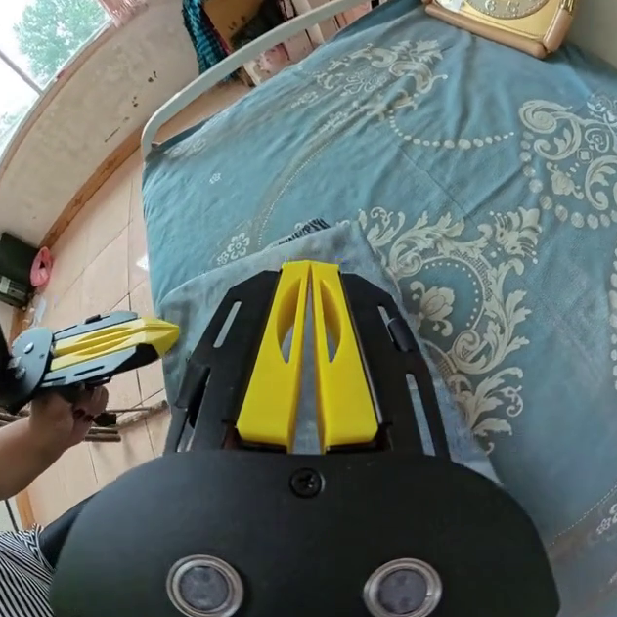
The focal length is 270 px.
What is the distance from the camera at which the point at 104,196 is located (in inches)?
93.52

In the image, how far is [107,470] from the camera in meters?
1.247

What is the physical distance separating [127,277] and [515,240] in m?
2.099

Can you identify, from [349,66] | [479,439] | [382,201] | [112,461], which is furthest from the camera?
[112,461]

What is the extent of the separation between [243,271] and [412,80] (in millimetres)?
490

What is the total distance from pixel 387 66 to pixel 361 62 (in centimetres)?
7.9

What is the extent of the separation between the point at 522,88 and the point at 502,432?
0.562 meters

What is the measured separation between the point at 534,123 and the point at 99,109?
3499 mm

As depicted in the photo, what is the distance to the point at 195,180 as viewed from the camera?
0.528m

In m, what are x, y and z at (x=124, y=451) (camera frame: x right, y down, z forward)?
(-0.995, 0.814, 1.212)

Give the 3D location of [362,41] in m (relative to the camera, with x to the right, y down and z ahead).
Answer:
(0.143, -0.680, 0.484)

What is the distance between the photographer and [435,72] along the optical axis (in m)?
0.380

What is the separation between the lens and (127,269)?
67.90 inches

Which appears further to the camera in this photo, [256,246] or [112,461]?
[112,461]

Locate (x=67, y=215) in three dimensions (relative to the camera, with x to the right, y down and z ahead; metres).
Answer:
(-3.148, -1.092, 2.605)

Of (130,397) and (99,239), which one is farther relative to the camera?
(99,239)

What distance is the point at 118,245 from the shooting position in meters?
1.880

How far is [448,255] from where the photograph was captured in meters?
0.303

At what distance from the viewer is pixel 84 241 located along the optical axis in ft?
7.368

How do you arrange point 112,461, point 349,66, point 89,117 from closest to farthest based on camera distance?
point 349,66, point 112,461, point 89,117

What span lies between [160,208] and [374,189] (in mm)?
475

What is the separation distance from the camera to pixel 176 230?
0.501m

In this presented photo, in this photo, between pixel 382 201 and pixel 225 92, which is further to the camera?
pixel 225 92
